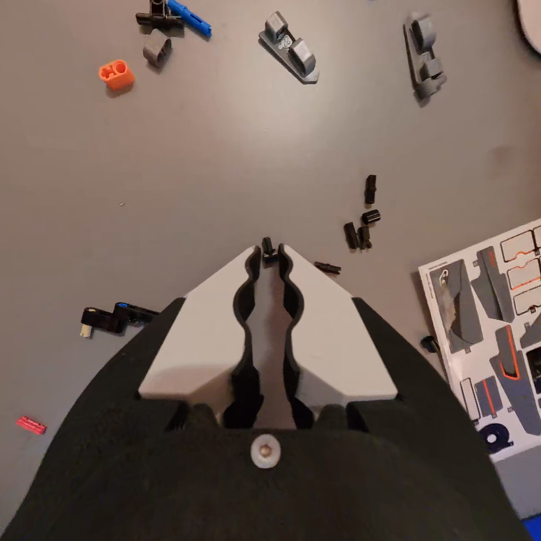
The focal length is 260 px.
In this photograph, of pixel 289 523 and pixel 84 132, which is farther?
pixel 84 132

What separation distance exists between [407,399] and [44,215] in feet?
0.633

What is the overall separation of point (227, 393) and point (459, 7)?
234 mm

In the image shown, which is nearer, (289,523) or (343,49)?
(289,523)

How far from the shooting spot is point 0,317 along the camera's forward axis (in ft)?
0.491

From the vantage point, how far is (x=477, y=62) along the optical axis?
0.154 metres

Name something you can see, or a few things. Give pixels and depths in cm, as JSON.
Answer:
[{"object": "black connector", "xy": [157, 11], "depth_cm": 13.6}, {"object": "small black pin", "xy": [268, 248], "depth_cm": 15.2}, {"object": "blue pin", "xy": [190, 17], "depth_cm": 13.8}, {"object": "black sub-assembly", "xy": [107, 319], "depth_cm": 14.7}, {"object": "orange connector", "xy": [116, 74], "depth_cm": 13.5}, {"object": "sticker sheet", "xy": [511, 331], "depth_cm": 17.0}]

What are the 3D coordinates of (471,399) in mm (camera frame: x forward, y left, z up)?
(172, -134, -86)

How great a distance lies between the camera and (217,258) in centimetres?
15.5

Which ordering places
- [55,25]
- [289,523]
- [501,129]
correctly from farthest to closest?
[501,129], [55,25], [289,523]

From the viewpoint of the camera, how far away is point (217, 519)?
4.1cm

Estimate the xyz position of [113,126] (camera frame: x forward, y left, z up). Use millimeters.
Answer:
(145, 88, 81)

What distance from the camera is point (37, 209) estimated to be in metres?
0.146

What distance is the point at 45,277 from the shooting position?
14.9cm

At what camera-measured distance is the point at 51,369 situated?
0.154 metres

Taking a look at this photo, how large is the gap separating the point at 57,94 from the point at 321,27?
151mm

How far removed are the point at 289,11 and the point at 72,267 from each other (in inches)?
7.50

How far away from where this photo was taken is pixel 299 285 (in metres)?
0.101
